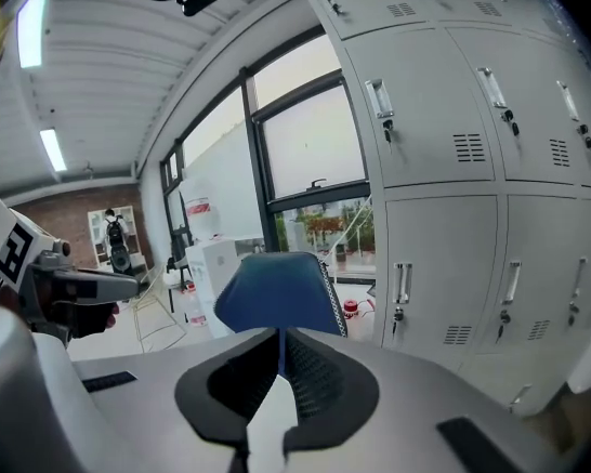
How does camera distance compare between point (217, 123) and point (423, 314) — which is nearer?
point (423, 314)

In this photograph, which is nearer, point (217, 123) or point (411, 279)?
point (411, 279)

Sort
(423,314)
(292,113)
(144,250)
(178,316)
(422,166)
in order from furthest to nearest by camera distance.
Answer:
1. (144,250)
2. (178,316)
3. (292,113)
4. (423,314)
5. (422,166)

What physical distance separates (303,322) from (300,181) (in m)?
1.123

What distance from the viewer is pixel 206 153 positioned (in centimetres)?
190.8

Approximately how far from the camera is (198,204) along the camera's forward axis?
3.449 feet

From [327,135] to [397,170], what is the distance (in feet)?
3.224

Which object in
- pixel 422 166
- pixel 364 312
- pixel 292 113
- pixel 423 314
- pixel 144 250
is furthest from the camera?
pixel 144 250

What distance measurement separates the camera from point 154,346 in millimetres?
1079

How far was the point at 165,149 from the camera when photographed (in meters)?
2.387

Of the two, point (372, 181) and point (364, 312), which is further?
point (364, 312)

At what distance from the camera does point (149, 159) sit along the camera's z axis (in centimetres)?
248.2

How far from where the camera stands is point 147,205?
9.053ft

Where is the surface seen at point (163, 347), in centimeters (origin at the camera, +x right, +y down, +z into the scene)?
(-125.6, 107.3, 108.7)

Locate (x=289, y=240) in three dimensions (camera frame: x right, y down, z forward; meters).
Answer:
(-0.056, 0.041, 1.551)

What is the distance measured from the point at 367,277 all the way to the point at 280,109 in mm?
1561

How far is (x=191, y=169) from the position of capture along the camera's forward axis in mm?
2175

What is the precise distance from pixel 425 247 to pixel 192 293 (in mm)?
1598

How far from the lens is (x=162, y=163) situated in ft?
8.934

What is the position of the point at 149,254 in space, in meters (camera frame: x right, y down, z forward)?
(-3.475, 0.402, 3.049)

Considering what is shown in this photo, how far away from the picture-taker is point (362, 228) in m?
1.222

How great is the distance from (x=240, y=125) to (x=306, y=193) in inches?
44.24

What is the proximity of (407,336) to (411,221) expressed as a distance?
31.7 cm
